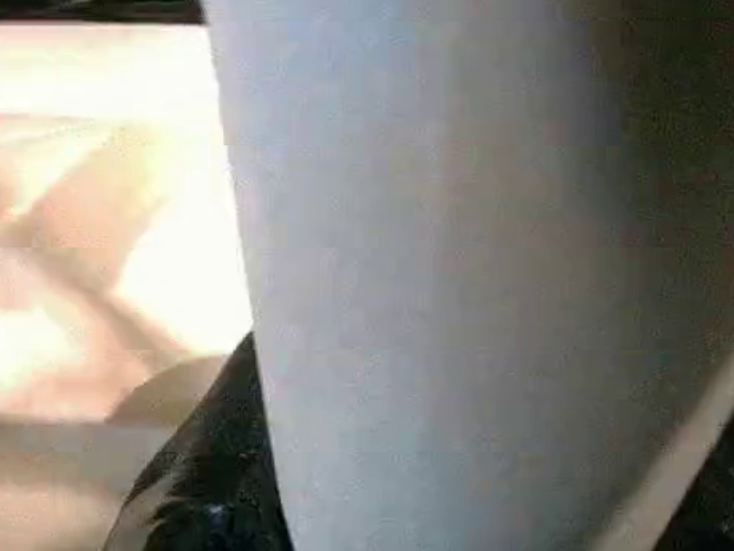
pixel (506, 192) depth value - 0.043 metres
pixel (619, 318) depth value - 0.046 metres
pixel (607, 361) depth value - 0.048 metres
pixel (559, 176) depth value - 0.042 metres
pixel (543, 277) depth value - 0.045 metres
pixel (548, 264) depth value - 0.045 metres
